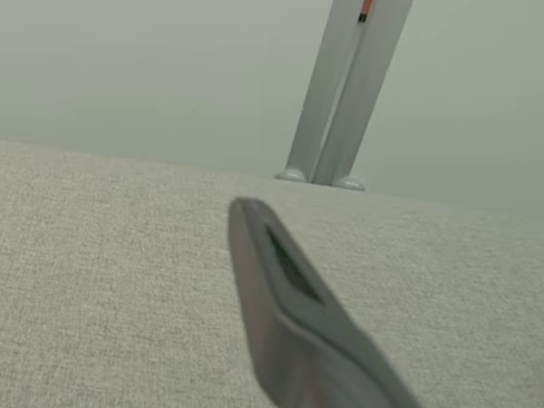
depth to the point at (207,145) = 76.4 centimetres
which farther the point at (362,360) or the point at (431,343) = the point at (431,343)
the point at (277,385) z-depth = 8.8 centimetres
